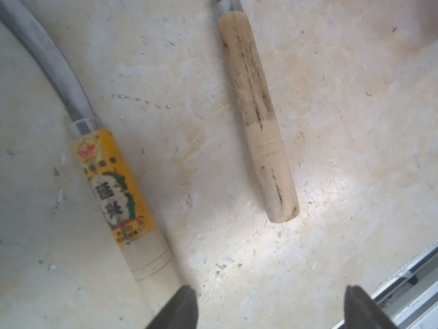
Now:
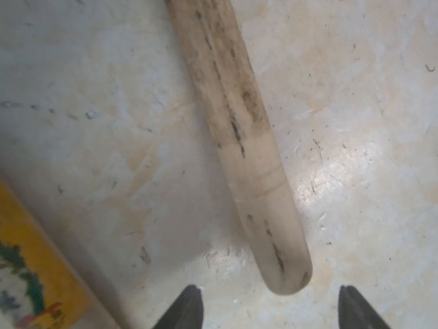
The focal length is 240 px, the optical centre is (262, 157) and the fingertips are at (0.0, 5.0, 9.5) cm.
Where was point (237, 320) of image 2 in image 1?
[246, 256]
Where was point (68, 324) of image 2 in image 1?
[146, 231]
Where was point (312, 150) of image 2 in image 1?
[299, 138]
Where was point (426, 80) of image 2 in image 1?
[367, 100]
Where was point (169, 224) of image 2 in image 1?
[207, 180]
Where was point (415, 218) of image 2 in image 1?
[366, 189]
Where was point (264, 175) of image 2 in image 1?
[272, 142]
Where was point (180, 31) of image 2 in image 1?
[232, 62]
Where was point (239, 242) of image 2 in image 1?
[251, 196]
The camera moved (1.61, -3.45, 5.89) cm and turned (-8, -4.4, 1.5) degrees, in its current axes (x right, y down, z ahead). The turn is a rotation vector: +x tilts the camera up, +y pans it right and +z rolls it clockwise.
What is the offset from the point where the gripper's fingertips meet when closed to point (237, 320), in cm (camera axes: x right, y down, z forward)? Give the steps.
In image 1: (246, 256)
Lens distortion: small
Without the rotation = (246, 256) rotated by (8, 4.4, -1.5) degrees = (267, 219)
Parallax in y = 219 - 320 = -101 px
Pixels from centre = 219 - 157 = 62 px
Depth = (focal length * move down - pixels from centre * move ahead) / parallax = (240 * (-3.45) - 62 * 5.89) / (-101) = (-828 - 365.18) / (-101) = -1193.18 / (-101) = 11.8 cm
Right of the camera ≈ -1.3 cm
Down from the camera ≈ 7.5 cm
From the fingertips = (right, down, depth) - fingertips = (-1.3, 7.5, 11.8) - (0.0, 5.0, 9.5) = (-1.3, 2.5, 2.3) cm
Would closing now pinch that exact spot? no
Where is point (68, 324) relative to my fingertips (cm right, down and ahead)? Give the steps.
In image 1: (146, 231)
Lens distortion: small
Without the rotation = (146, 231) rotated by (8, 4.4, -1.5) degrees = (173, 196)
Parallax in y = 196 - 324 = -128 px
Pixels from centre = 196 - 157 = 39 px
Depth = (focal length * move down - pixels from centre * move ahead) / parallax = (240 * (-3.45) - 39 * 5.89) / (-128) = (-828 - 229.71) / (-128) = -1057.71 / (-128) = 8.3 cm
Right of the camera ≈ -6.8 cm
Down from the camera ≈ 5.4 cm
From the fingertips = (right, down, depth) - fingertips = (-6.8, 5.4, 8.3) - (0.0, 5.0, 9.5) = (-6.8, 0.4, -1.2) cm
Would closing now pinch that exact spot? no
